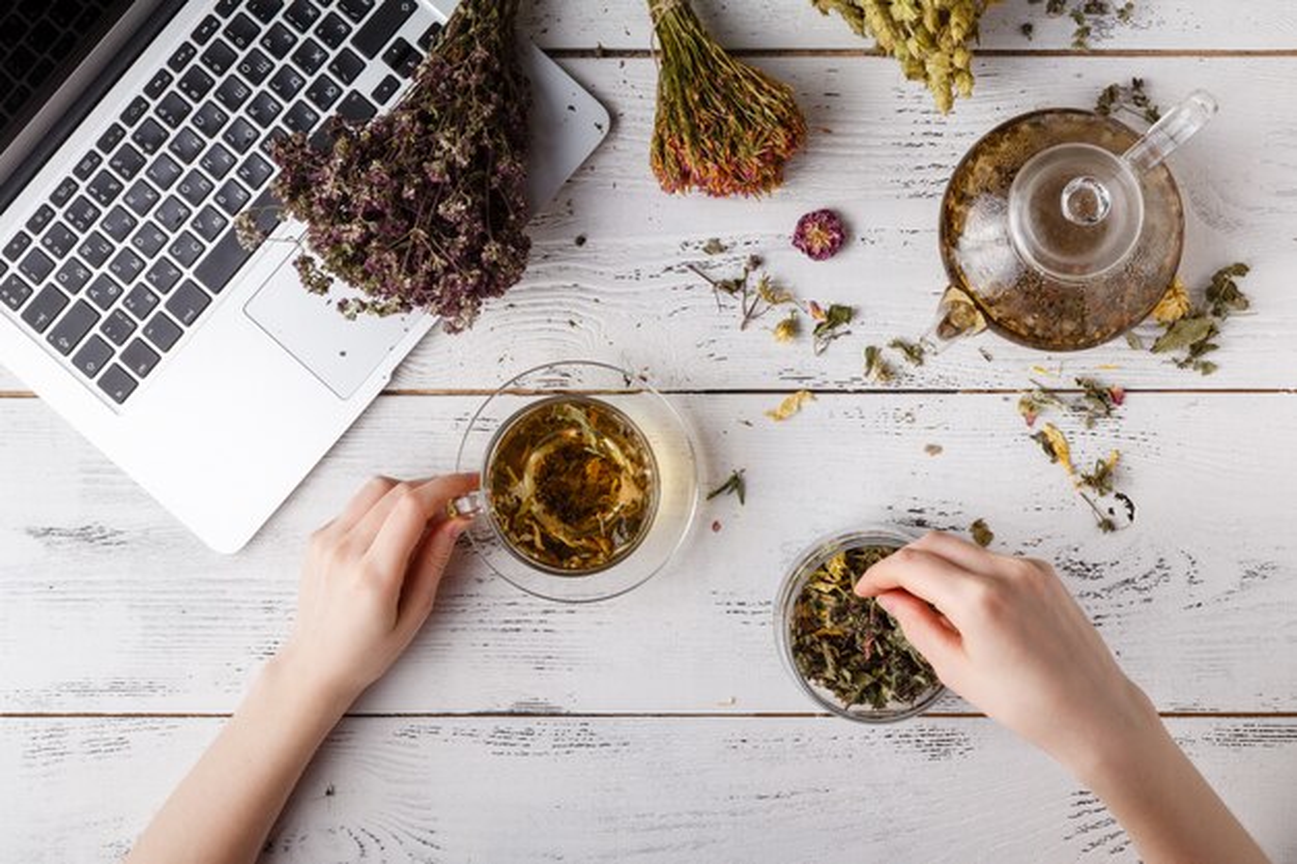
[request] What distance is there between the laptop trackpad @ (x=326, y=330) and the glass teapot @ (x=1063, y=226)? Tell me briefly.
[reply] Looks like 42.6 centimetres.
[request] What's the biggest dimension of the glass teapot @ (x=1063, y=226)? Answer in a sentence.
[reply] I'd put the glass teapot @ (x=1063, y=226) at 20.6 centimetres.
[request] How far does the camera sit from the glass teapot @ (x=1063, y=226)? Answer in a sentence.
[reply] The glass teapot @ (x=1063, y=226) sits about 101.0 centimetres away.
